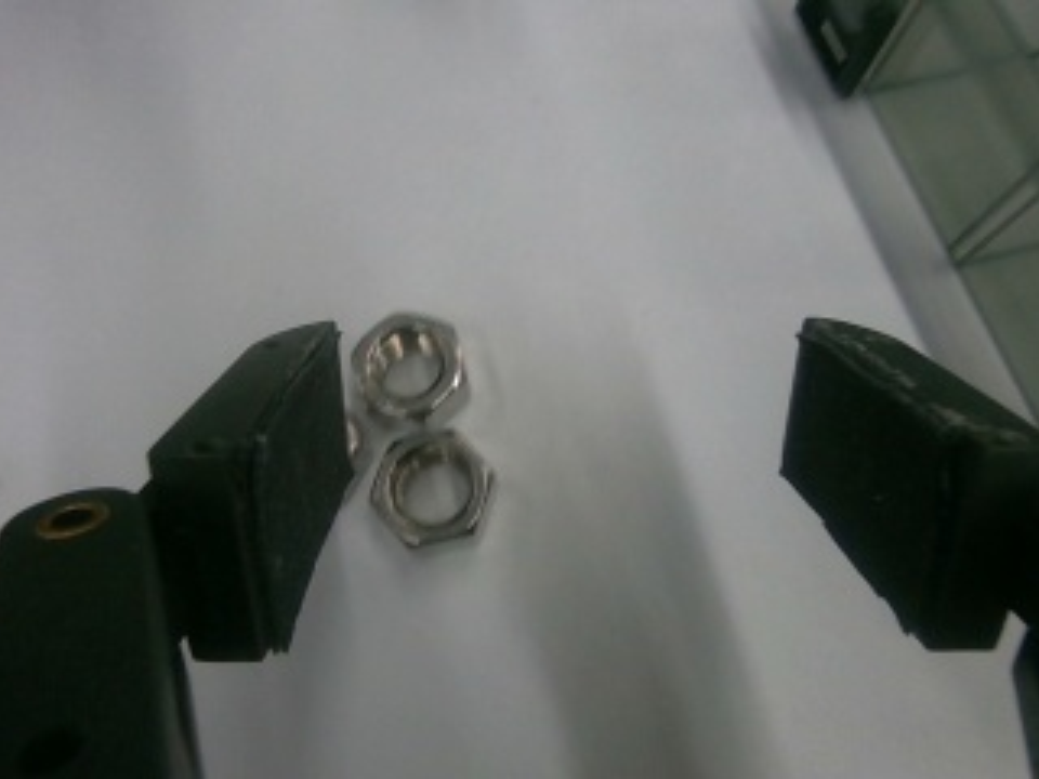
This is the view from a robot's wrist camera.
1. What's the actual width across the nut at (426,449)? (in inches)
0.9
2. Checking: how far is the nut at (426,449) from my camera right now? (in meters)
0.135
